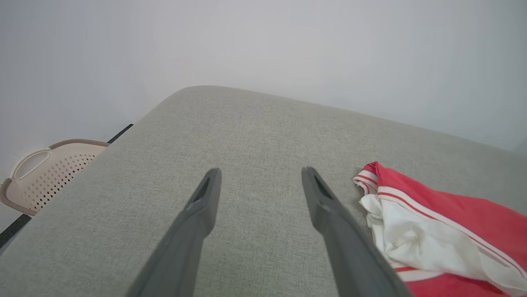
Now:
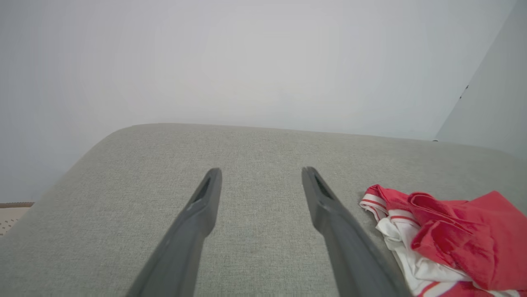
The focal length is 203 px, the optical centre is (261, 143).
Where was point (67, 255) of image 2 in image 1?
[149, 187]
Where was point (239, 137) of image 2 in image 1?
[301, 110]
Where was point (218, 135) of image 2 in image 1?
[281, 104]
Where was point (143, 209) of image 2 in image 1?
[214, 159]
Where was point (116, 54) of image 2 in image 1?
[190, 14]
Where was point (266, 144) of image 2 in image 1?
[330, 121]
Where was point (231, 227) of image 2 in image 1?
[296, 192]
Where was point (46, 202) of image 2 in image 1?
[129, 139]
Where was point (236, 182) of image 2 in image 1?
[300, 152]
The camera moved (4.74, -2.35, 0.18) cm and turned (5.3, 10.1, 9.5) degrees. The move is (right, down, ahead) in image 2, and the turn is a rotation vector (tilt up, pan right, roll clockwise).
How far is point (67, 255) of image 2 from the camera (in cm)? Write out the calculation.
In image 1: (149, 187)
Lens distortion: too large to triangulate
Depth by eye ≈ 20.8 cm
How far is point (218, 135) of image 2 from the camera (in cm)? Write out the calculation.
In image 1: (281, 104)
Lens distortion: small
With the camera's turn undone = (281, 104) rotated by (-5.3, -10.1, -9.5) degrees = (240, 123)
Disparity in x = 240 − 218 = 22 px
Pixels from centre = 240 − 261 = -21 px
Depth = (focal length × move right − pixels from centre × move ahead) / disparity = (203 × 4.74 − (-21) × 0.18) / 22 = (962.22 − (-3.78)) / 22 = 966 / 22 = 43.9 cm
